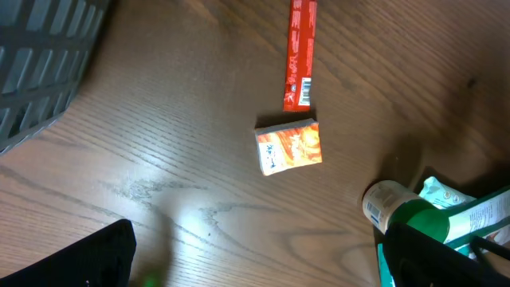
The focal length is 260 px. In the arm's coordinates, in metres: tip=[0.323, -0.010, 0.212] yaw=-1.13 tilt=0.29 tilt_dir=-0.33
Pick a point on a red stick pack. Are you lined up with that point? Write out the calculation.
Red stick pack: at (298, 58)
Going straight down, the gripper lands at: (218, 125)
Offset right in the picture ~ 0.092 m
Offset up in the picture ~ 0.077 m
Picture right, in the arm's axes = (cos(yaw), sin(yaw)) = (cos(-1.13), sin(-1.13)) = (0.427, -0.904)
Picture up, in the arm's axes = (-sin(yaw), cos(yaw)) = (0.904, 0.427)
Move = offset right * picture right + offset up * picture up = 0.092 * (0.427, -0.904) + 0.077 * (0.904, 0.427) = (0.109, -0.050) m
Target = tip + move = (0.323, -0.010) + (0.109, -0.050) = (0.432, -0.060) m
Distance to move = sqrt(0.109**2 + (-0.050)**2) = 0.120 m
Lined up (within 0.02 m)? 0.120 >= 0.02, so no
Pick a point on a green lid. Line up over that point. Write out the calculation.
Green lid: at (417, 212)
Going straight down, the gripper lands at: (218, 125)
Offset right in the picture ~ 0.217 m
Offset up in the picture ~ -0.091 m
Picture right, in the arm's axes = (cos(yaw), sin(yaw)) = (cos(-1.13), sin(-1.13)) = (0.427, -0.904)
Picture up, in the arm's axes = (-sin(yaw), cos(yaw)) = (0.904, 0.427)
Move = offset right * picture right + offset up * picture up = 0.217 * (0.427, -0.904) + (-0.091) * (0.904, 0.427) = (0.010, -0.235) m
Target = tip + move = (0.323, -0.010) + (0.010, -0.235) = (0.333, -0.245) m
Distance to move = sqrt(0.010**2 + (-0.235)**2) = 0.235 m
Lined up to begin with (within 0.02 m)? 0.235 >= 0.02, so no
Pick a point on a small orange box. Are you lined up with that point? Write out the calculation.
Small orange box: at (288, 142)
Going straight down, the gripper lands at: (218, 125)
Offset right in the picture ~ 0.076 m
Offset up in the picture ~ -0.015 m
Picture right, in the arm's axes = (cos(yaw), sin(yaw)) = (cos(-1.13), sin(-1.13)) = (0.427, -0.904)
Picture up, in the arm's axes = (-sin(yaw), cos(yaw)) = (0.904, 0.427)
Move = offset right * picture right + offset up * picture up = 0.076 * (0.427, -0.904) + (-0.015) * (0.904, 0.427) = (0.019, -0.075) m
Target = tip + move = (0.323, -0.010) + (0.019, -0.075) = (0.342, -0.085) m
Distance to move = sqrt(0.019**2 + (-0.075)**2) = 0.077 m
Lined up (within 0.02 m)? 0.077 >= 0.02, so no
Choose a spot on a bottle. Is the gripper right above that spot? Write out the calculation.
Bottle: at (392, 204)
Going straight down, the gripper lands at: (218, 125)
Offset right in the picture ~ 0.207 m
Offset up in the picture ~ -0.095 m
Picture right, in the arm's axes = (cos(yaw), sin(yaw)) = (cos(-1.13), sin(-1.13)) = (0.427, -0.904)
Picture up, in the arm's axes = (-sin(yaw), cos(yaw)) = (0.904, 0.427)
Move = offset right * picture right + offset up * picture up = 0.207 * (0.427, -0.904) + (-0.095) * (0.904, 0.427) = (0.003, -0.228) m
Target = tip + move = (0.323, -0.010) + (0.003, -0.228) = (0.326, -0.238) m
Distance to move = sqrt(0.003**2 + (-0.228)**2) = 0.228 m
Lined up (within 0.02 m)? 0.228 >= 0.02, so no
